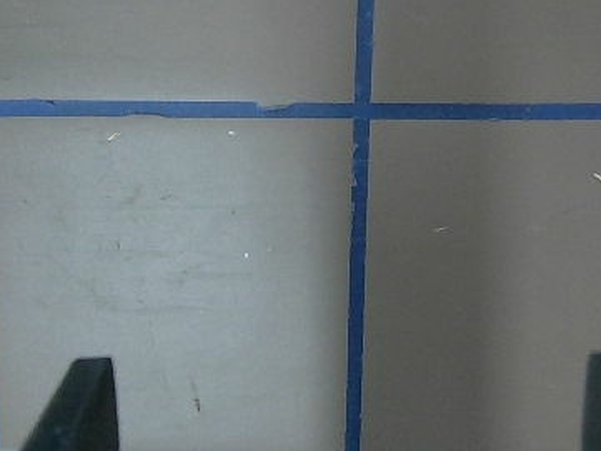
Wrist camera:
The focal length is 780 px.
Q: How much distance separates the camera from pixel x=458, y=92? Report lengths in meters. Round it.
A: 0.47
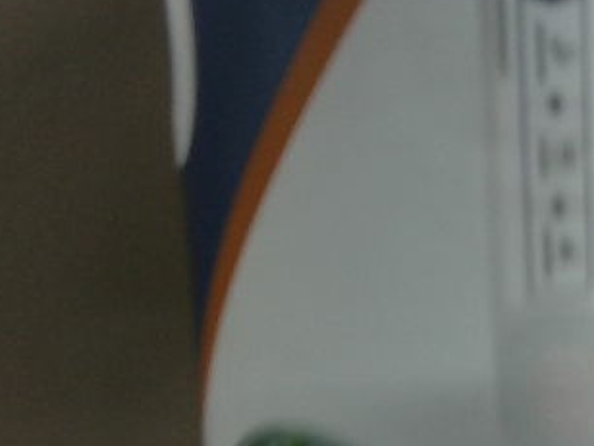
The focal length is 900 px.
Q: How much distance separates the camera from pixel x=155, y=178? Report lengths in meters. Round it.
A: 0.16
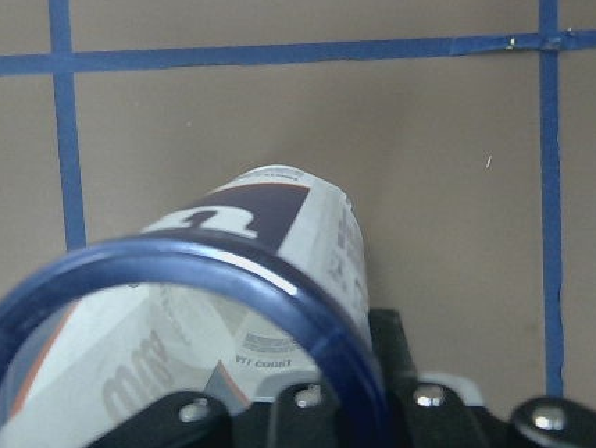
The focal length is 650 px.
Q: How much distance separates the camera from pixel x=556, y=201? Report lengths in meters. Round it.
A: 0.33
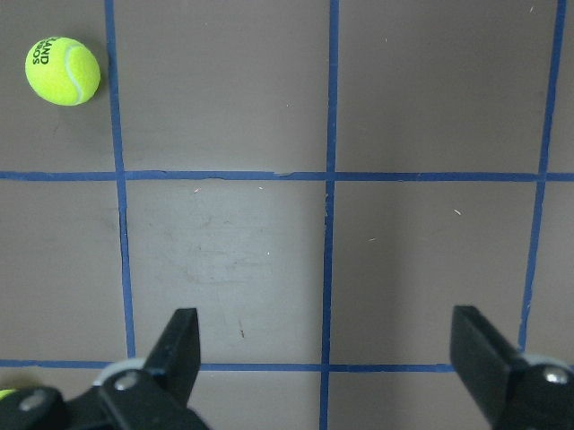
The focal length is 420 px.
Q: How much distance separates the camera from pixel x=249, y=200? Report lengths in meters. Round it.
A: 0.48
